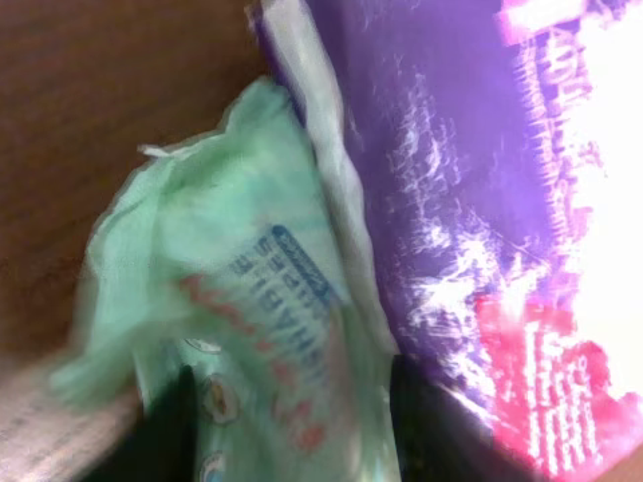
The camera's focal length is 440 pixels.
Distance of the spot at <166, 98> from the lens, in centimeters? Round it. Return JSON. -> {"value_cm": 11}
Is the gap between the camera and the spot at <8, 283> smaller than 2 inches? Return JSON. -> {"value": false}
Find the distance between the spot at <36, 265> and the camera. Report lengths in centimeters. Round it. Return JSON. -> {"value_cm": 10}
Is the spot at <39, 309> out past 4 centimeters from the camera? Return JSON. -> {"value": true}
